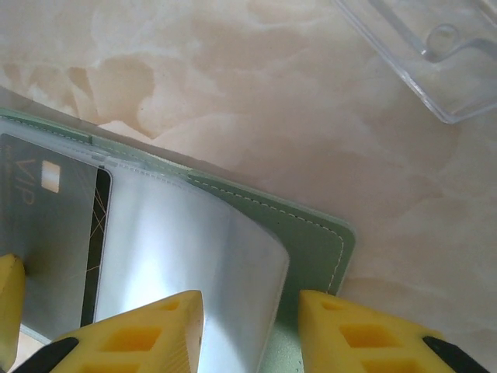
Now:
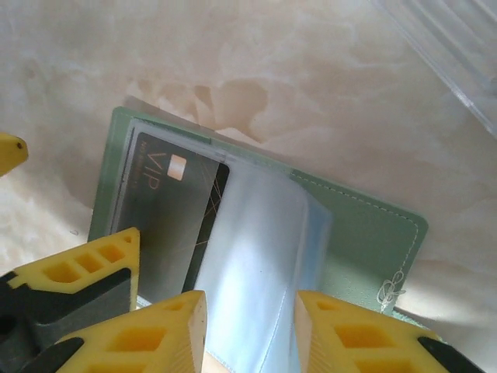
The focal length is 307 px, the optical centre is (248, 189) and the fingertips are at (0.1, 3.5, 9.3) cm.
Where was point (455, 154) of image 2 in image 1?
[387, 140]
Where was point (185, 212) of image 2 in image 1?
[68, 232]
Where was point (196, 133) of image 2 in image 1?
[72, 130]
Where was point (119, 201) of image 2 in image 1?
out of view
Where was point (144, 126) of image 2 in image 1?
[7, 125]
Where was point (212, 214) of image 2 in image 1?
[99, 233]
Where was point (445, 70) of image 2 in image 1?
[368, 26]
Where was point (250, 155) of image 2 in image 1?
[139, 156]
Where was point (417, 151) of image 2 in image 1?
[341, 140]
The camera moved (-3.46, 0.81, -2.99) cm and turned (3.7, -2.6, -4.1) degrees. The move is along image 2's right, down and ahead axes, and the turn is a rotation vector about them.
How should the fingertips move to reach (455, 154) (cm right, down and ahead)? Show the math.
In image 1: (387, 140)
Lens distortion: small
Corrected for the turn = (387, 140) rotated by (-3.7, 2.6, 4.1) degrees = (406, 170)
Disparity in x = 406 - 455 = -49 px
Pixels from centre = 406 - 248 = 158 px
Depth = (focal length × move right - pixels from centre × move ahead) / disparity = (307 × (-3.46) - 158 × (-2.99)) / (-49) = (-1062.22 - (-472.42)) / (-49) = -589.8 / (-49) = 12.0 cm
Right of the camera = (x - centre x) × depth / focal length = (455 - 248) × 12.0 / 307 = 8.1 cm
Down from the camera = (y - centre y) × depth / focal length = (154 - 189) × 12.0 / 307 = -1.4 cm
Offset = (right, down, depth) - fingertips = (8.1, -1.4, 12.0) - (0.1, 3.5, 9.3) = (8.0, -4.9, 2.7) cm
Would closing now pinch that exact spot? no
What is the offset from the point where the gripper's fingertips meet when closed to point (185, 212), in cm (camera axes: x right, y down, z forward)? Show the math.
In image 1: (68, 232)
Lens distortion: small
Corrected for the turn = (68, 232) rotated by (-3.7, 2.6, 4.1) degrees = (81, 239)
Disparity in x = 81 - 185 = -104 px
Pixels from centre = 81 - 248 = -167 px
Depth = (focal length × move right - pixels from centre × move ahead) / disparity = (307 × (-3.46) - (-167) × (-2.99)) / (-104) = (-1062.22 - 499.33) / (-104) = -1561.55 / (-104) = 15.0 cm
Right of the camera = (x - centre x) × depth / focal length = (185 - 248) × 15.0 / 307 = -3.1 cm
Down from the camera = (y - centre y) × depth / focal length = (212 - 189) × 15.0 / 307 = 1.1 cm
Offset = (right, down, depth) - fingertips = (-3.1, 1.1, 15.0) - (0.1, 3.5, 9.3) = (-3.2, -2.4, 5.7) cm
Would closing now pinch that exact spot? no
